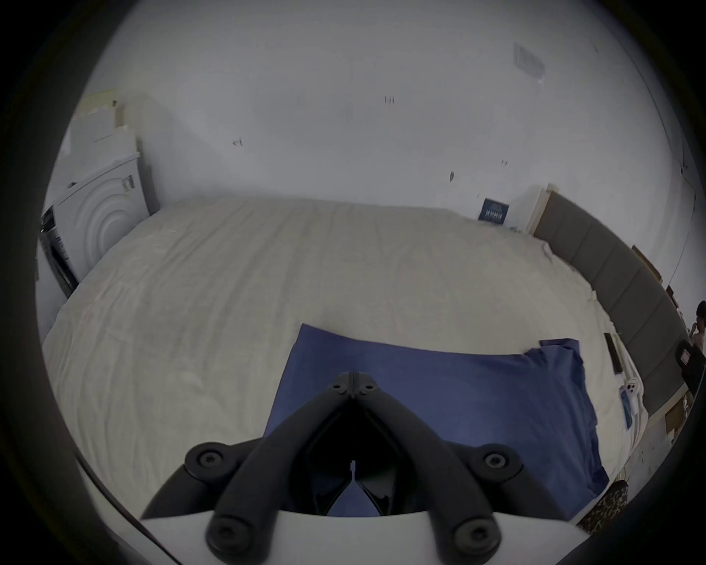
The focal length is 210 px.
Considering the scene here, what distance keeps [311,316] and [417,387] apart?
20.9 centimetres

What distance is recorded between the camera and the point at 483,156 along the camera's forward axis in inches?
29.01

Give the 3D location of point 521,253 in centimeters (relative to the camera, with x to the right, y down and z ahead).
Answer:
(68.5, -12.2, 66.5)

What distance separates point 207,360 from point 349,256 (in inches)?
14.91

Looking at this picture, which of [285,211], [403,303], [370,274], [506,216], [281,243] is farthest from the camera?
[506,216]

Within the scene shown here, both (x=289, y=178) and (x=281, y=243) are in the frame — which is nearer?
(x=281, y=243)

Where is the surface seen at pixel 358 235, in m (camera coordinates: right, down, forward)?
(0.015, -0.141, 0.603)

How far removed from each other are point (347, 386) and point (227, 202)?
3.128ft

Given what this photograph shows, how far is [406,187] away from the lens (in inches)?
34.10

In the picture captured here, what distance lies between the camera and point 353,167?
2.667ft

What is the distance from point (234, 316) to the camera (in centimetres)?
33.2

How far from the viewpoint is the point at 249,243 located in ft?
1.700

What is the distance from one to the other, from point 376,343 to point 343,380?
0.234 metres

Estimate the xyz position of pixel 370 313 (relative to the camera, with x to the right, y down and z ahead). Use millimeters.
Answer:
(31, 55, 375)

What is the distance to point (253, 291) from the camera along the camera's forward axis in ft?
1.256

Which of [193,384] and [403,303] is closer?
[193,384]

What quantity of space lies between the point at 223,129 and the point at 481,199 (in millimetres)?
1289

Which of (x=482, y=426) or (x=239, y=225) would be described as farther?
(x=239, y=225)

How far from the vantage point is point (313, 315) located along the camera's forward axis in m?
0.359

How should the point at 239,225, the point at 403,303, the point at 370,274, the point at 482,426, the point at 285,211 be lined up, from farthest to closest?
the point at 285,211
the point at 239,225
the point at 370,274
the point at 403,303
the point at 482,426

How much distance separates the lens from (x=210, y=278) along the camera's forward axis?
0.396 meters

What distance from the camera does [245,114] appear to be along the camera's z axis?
24.48 inches

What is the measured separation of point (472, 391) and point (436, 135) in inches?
36.76
